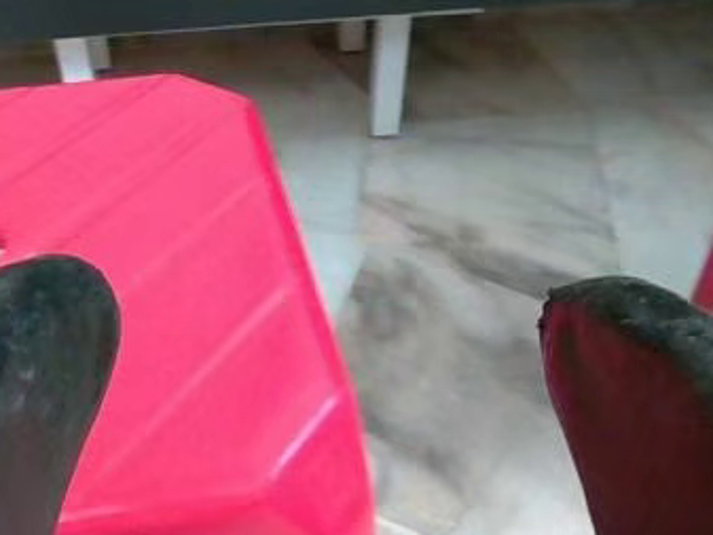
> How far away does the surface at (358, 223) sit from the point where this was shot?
106.5 centimetres.
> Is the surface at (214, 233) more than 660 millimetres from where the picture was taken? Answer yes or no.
No.
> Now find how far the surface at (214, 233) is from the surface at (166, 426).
9.6 centimetres.
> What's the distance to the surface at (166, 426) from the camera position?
25.3 centimetres.
